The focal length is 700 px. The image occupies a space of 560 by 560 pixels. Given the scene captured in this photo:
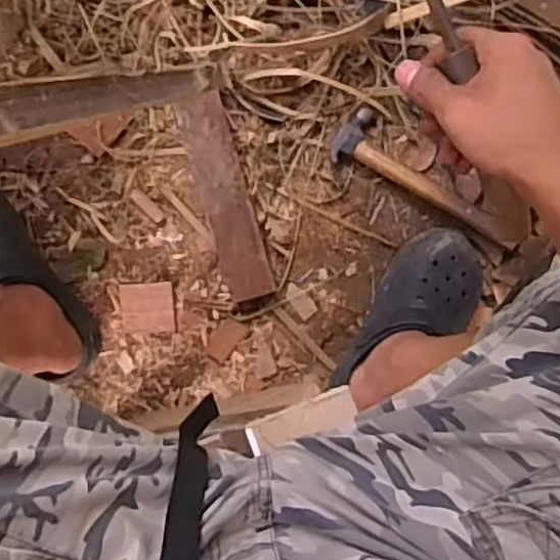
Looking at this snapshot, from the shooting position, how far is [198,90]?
70.7 centimetres

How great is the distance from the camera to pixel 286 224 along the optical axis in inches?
33.76

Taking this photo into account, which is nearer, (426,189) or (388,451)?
(388,451)

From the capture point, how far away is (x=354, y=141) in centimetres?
83.9

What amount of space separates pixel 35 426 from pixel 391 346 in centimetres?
38.3

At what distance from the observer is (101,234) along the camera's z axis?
0.857 m

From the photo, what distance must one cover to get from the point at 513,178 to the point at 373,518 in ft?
0.827

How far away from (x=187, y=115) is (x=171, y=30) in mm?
107

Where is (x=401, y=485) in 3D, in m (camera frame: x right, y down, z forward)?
(0.090, 0.152, 0.514)

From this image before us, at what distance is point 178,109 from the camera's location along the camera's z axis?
2.720 ft

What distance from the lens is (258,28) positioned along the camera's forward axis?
819mm

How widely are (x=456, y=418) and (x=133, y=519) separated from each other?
0.791ft

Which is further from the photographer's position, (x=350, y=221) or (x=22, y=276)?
(x=350, y=221)

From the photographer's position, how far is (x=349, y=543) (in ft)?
1.582

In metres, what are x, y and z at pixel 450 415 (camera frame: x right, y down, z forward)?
(0.127, 0.100, 0.517)

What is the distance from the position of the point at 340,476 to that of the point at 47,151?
0.547m

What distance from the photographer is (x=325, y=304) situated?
2.889 ft

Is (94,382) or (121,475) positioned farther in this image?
(94,382)

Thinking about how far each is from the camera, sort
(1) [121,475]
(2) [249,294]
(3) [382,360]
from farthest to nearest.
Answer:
(2) [249,294] → (3) [382,360] → (1) [121,475]

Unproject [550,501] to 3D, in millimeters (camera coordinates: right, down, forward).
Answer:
(181, 148, 464)

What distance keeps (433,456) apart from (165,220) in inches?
18.96

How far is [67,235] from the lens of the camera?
853 mm

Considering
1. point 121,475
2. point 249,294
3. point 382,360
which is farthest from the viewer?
point 249,294
